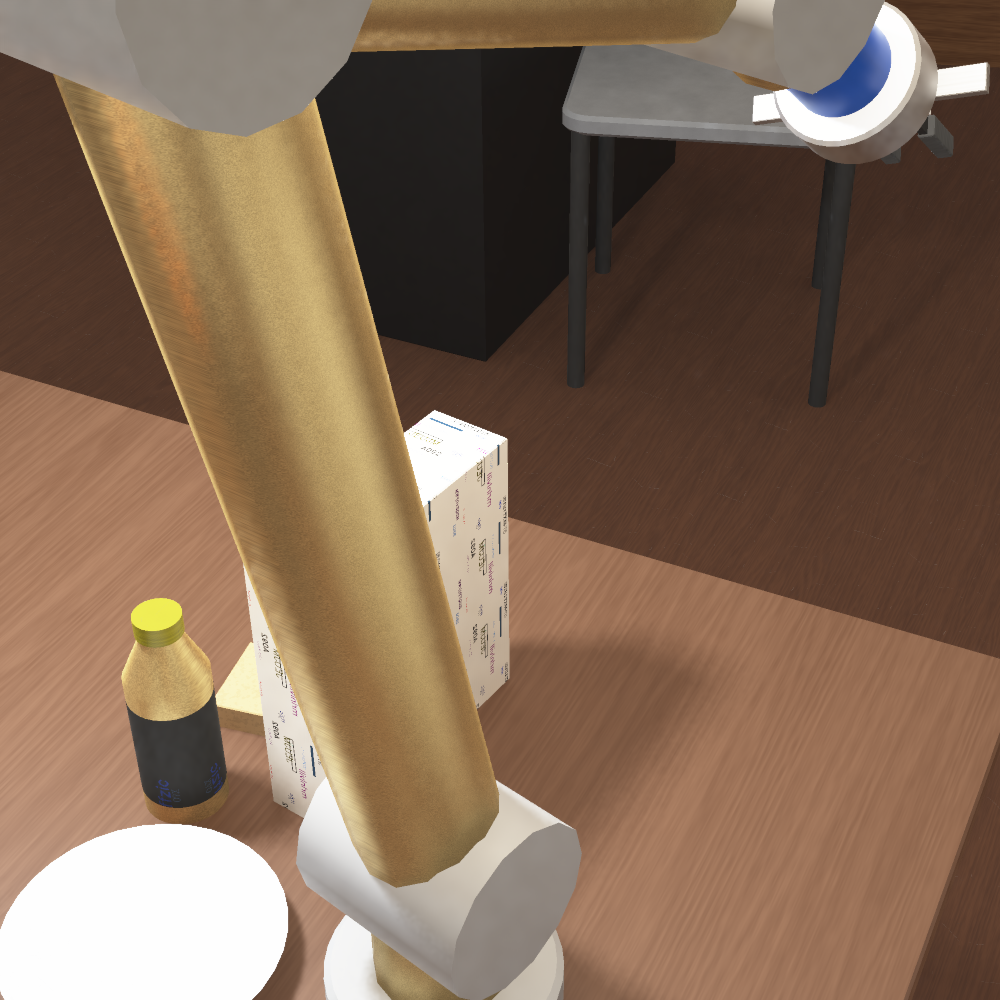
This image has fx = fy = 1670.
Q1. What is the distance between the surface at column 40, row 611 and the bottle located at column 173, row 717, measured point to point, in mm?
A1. 269

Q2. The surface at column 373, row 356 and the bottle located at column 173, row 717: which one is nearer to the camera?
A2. surface at column 373, row 356

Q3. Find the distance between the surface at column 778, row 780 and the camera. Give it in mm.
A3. 1079

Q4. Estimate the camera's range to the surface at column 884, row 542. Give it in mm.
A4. 2322

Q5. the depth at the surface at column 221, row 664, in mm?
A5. 1175

